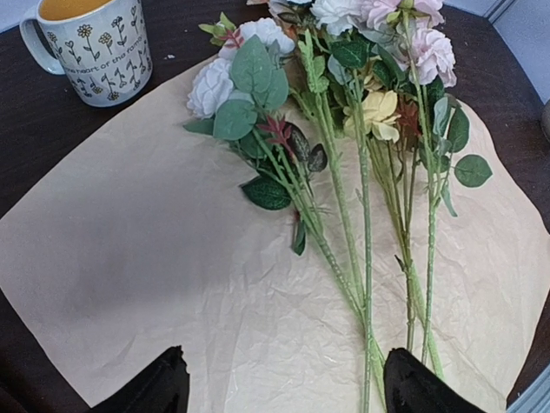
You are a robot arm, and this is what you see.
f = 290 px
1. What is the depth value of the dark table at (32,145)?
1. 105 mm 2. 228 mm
2
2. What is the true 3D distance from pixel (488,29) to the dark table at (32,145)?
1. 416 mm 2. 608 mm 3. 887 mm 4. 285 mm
3
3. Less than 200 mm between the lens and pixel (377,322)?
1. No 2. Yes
1
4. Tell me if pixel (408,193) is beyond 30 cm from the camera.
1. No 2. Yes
1
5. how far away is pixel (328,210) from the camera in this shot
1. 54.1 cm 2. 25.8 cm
2
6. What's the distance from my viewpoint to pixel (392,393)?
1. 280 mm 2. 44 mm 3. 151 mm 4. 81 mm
4
